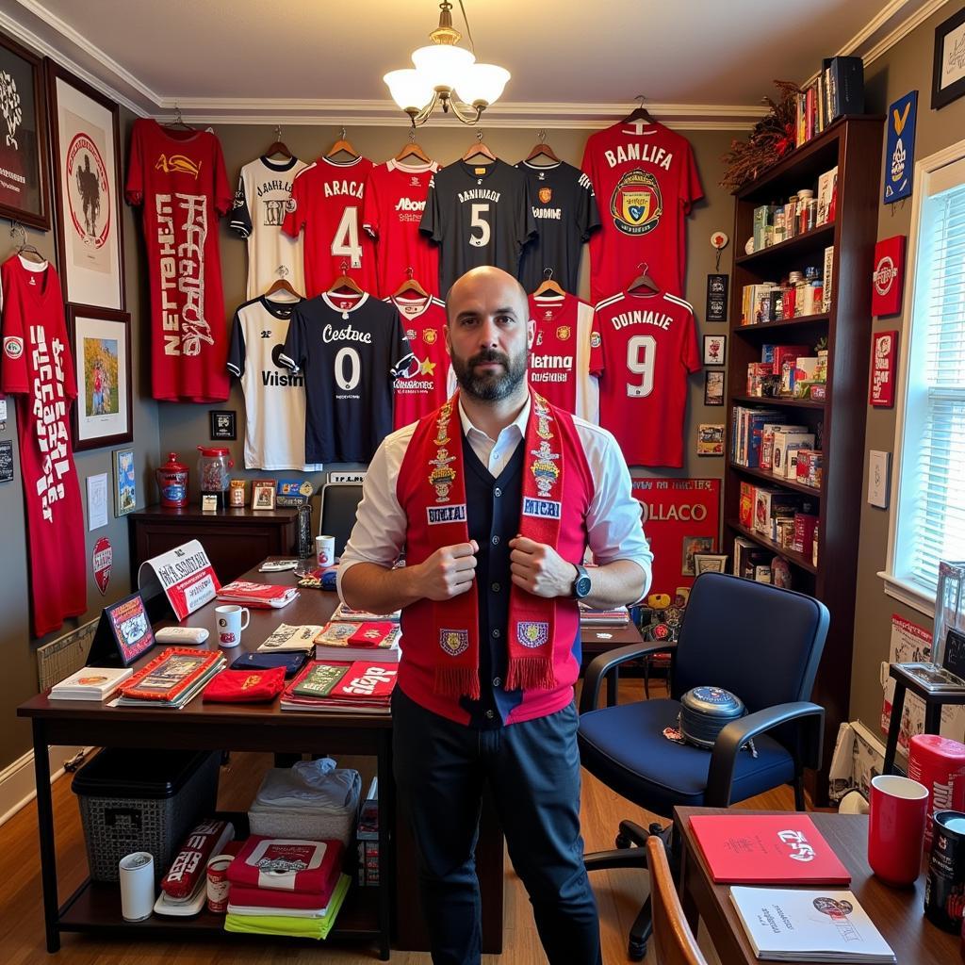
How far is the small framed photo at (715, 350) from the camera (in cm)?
430.1
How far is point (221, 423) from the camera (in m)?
4.395
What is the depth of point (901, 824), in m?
1.201
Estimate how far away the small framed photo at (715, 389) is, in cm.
433.6
